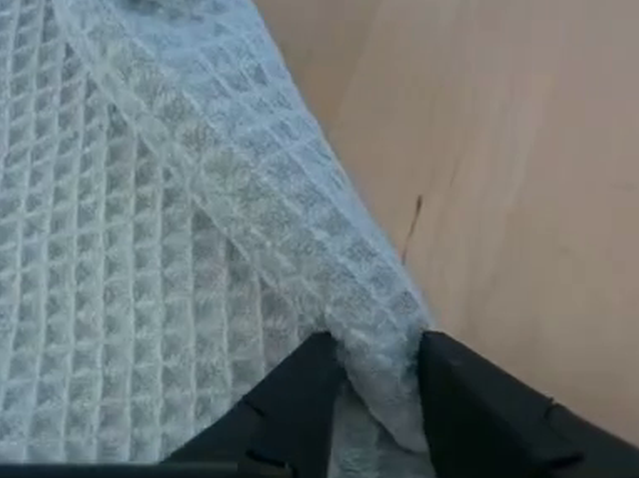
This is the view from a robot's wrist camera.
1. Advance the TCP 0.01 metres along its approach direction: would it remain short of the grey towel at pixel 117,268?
Yes
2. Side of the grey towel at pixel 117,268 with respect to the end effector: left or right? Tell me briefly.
Left for the grey towel at pixel 117,268.
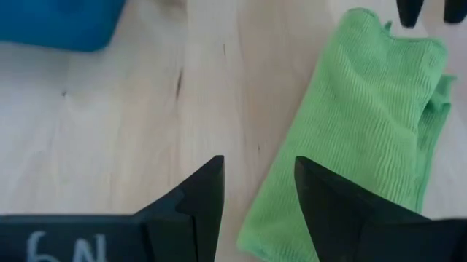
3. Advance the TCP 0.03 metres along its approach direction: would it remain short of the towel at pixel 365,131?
Yes
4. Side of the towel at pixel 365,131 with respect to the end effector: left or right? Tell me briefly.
Right for the towel at pixel 365,131.
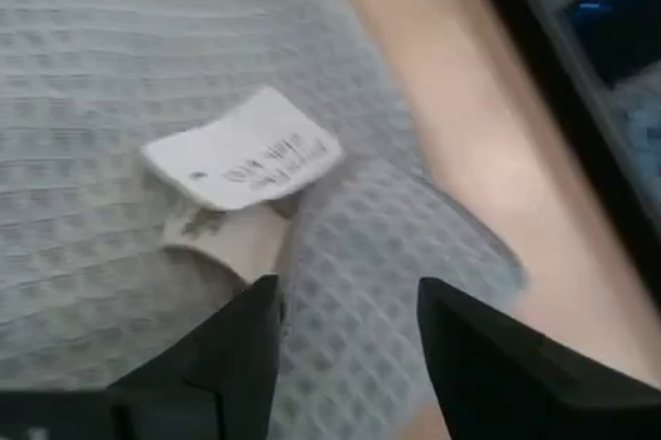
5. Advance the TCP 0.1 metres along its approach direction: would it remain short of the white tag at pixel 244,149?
No
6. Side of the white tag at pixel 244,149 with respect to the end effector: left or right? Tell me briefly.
Left for the white tag at pixel 244,149.
